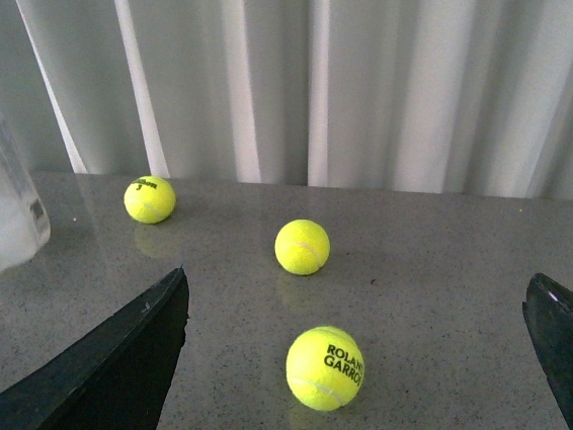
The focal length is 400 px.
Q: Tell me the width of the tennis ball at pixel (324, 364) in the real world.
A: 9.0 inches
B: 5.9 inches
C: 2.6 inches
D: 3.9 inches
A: C: 2.6 inches
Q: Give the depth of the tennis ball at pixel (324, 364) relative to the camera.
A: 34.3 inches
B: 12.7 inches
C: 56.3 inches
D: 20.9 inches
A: B: 12.7 inches
